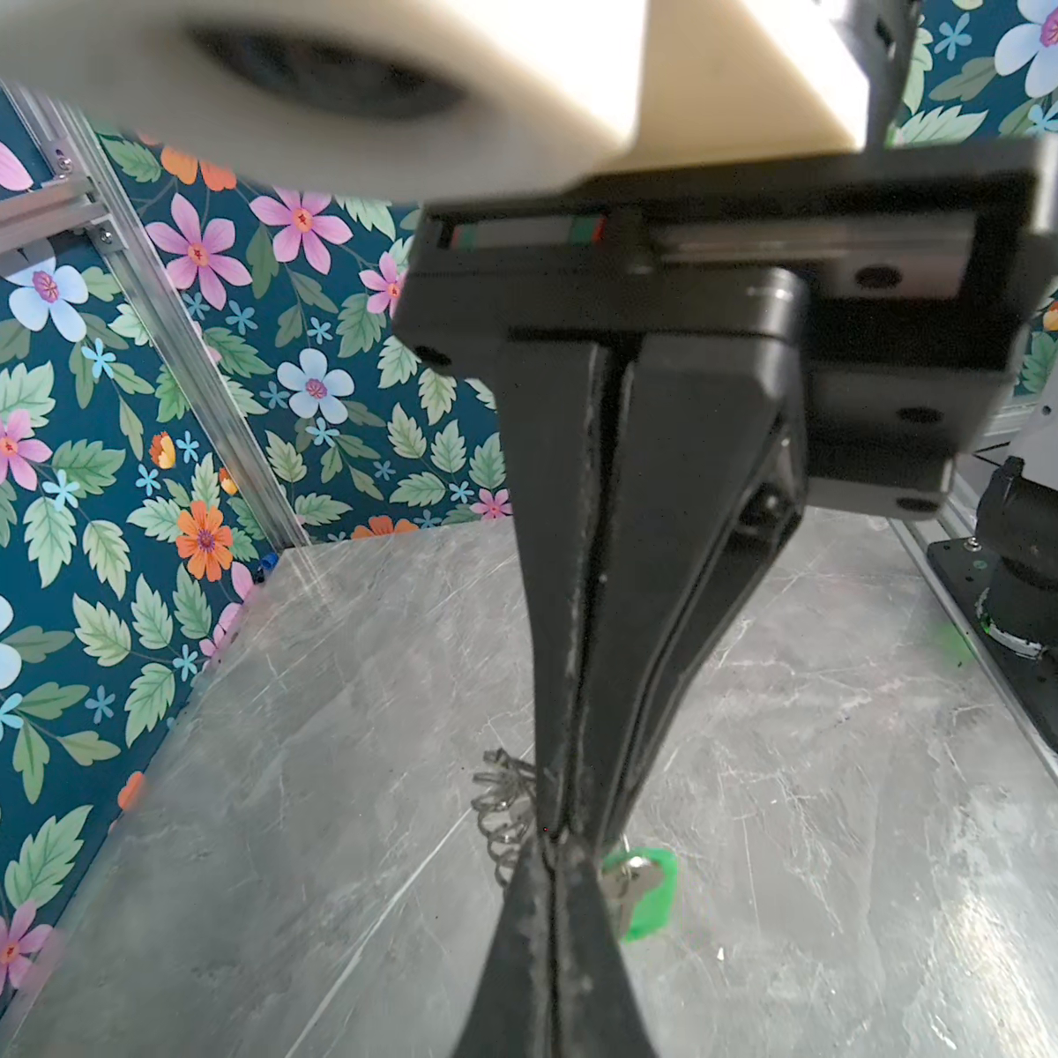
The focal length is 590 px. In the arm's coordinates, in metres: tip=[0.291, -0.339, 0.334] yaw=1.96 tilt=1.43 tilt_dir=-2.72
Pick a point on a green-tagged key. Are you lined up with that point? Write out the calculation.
Green-tagged key: at (636, 905)
Where the gripper would land, going straight down: below the image
Offset right in the image ~ 0.014 m
Offset up in the image ~ -0.011 m, after correcting for the viewing angle (in raw pixels, the point is above the landing spot)
Image right, in the arm's axes = (cos(yaw), sin(yaw)) = (cos(1.96), sin(1.96)) = (-0.379, 0.925)
Image up, in the arm's axes = (-sin(yaw), cos(yaw)) = (-0.925, -0.379)
Move = offset right * image right + offset up * image up = 0.014 * (-0.379, 0.925) + (-0.011) * (-0.925, -0.379) = (0.005, 0.017) m
New position = tip + move = (0.291, -0.339) + (0.005, 0.017) = (0.296, -0.322) m
Distance to move = sqrt(0.005**2 + 0.017**2) = 0.018 m
Lined up (within 0.02 m)? 0.018 < 0.02, so yes
